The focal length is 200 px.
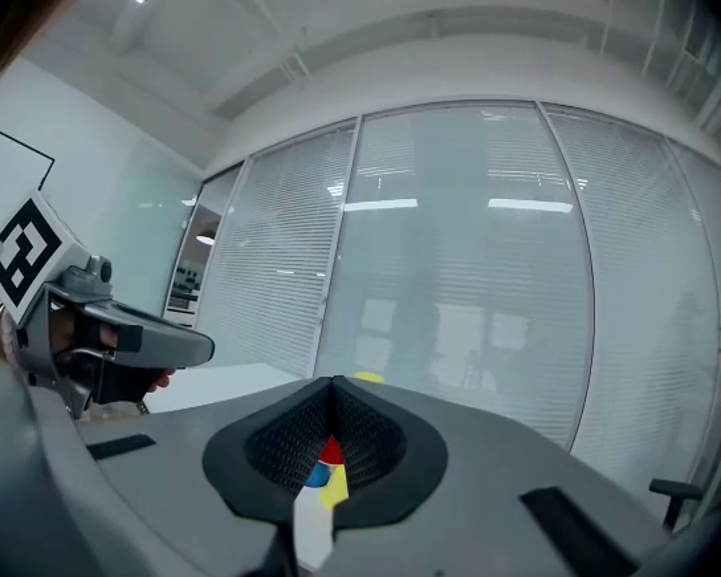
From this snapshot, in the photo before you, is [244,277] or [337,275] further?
[244,277]

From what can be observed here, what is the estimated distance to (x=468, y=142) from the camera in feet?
2.569

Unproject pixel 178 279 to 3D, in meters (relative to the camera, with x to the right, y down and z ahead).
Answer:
(-2.049, -0.076, 1.734)

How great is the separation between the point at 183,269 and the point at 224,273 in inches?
48.67

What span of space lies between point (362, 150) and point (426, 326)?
0.977m

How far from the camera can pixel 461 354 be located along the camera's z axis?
662 mm

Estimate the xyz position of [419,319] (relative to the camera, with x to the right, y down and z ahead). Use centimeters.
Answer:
(21.8, 11.3, 73.5)

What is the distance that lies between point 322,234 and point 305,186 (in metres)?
0.395

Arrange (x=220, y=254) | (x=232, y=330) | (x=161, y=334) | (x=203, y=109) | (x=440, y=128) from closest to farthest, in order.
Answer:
(x=161, y=334)
(x=440, y=128)
(x=232, y=330)
(x=220, y=254)
(x=203, y=109)

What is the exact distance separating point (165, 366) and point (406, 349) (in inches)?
28.32

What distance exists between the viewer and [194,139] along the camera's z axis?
148.7cm

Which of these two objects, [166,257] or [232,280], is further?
[166,257]

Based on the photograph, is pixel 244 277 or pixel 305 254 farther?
pixel 244 277

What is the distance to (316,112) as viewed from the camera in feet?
3.961

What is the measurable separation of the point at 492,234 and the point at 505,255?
0.310 feet

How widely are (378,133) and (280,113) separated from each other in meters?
1.206

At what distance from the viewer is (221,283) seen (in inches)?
46.33

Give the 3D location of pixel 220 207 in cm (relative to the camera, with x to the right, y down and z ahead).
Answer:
(-153.6, -89.1, 179.5)

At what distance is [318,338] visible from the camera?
843mm

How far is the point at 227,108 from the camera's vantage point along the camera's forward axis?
160.6 centimetres

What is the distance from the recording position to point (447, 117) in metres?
0.846

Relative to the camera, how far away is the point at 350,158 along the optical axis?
985mm

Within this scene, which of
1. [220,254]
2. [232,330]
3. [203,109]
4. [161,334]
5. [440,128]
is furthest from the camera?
[203,109]
